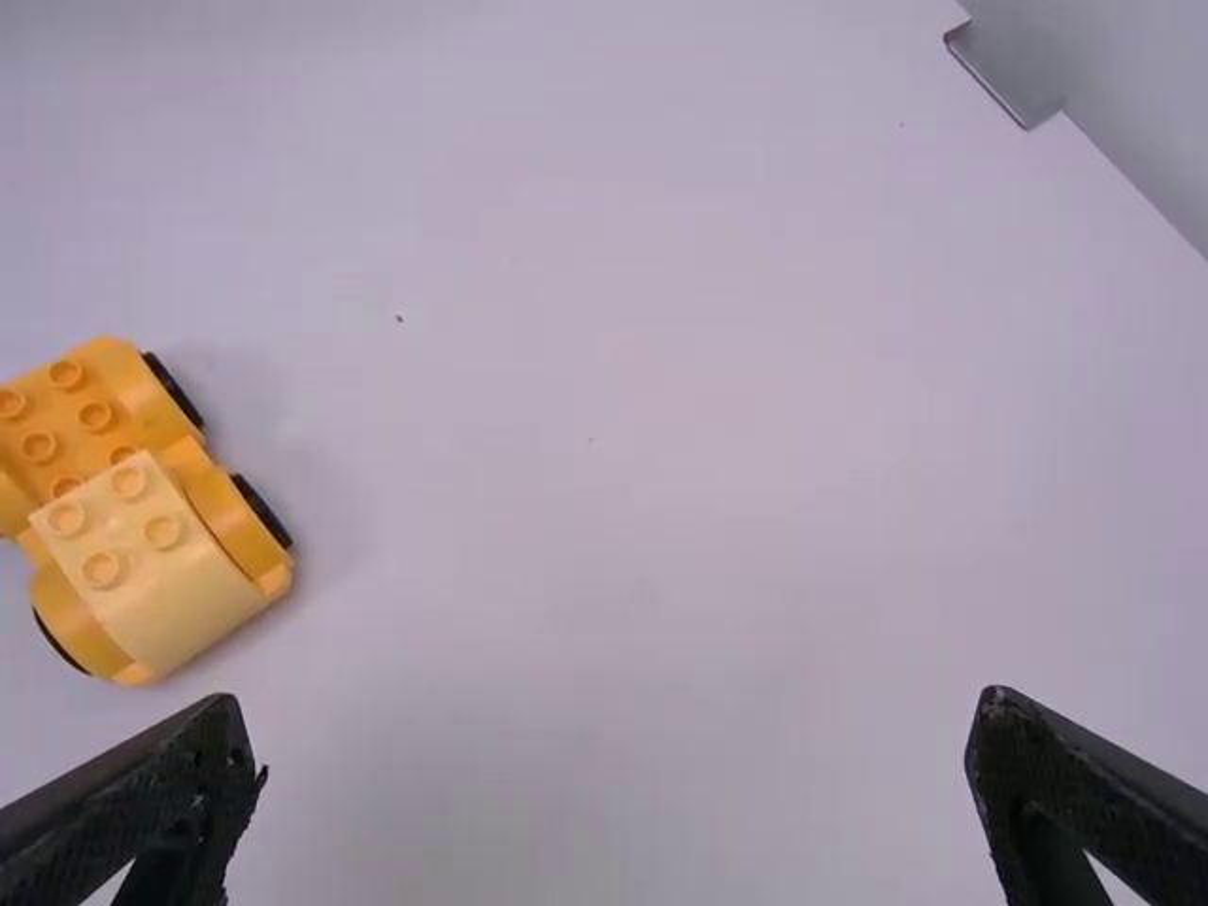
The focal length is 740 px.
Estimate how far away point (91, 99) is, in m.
0.263
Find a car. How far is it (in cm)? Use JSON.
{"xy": [114, 463], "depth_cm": 20.6}
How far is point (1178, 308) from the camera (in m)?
0.340
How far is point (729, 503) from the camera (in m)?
0.263
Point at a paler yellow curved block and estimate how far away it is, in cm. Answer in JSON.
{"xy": [161, 569], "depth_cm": 18.6}
